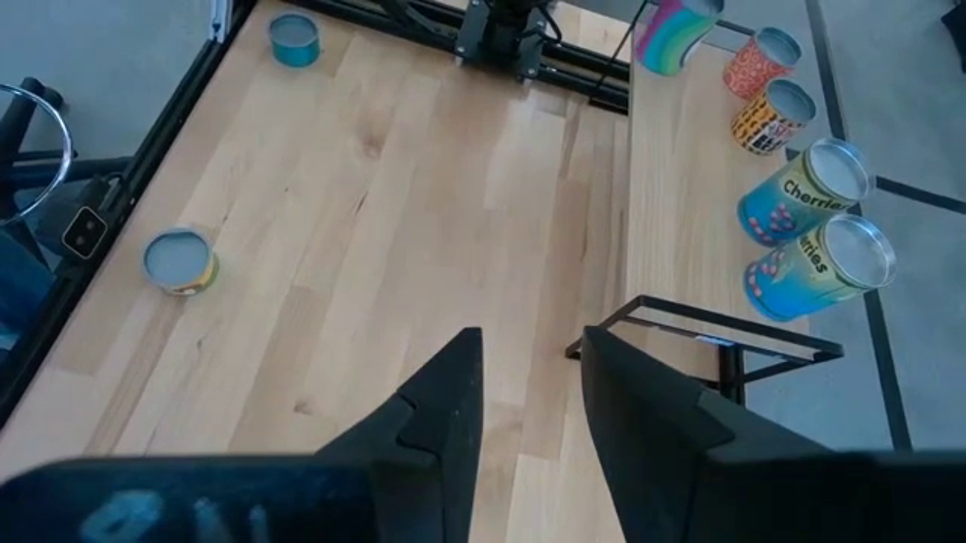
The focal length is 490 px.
Which vertical edge of the picture, left or right, is furthest from the red can near (766, 59)? Answer: Left
If this photo were flipped left to right, which half would the blue can near (823, 181) appear in, left or right? Answer: Left
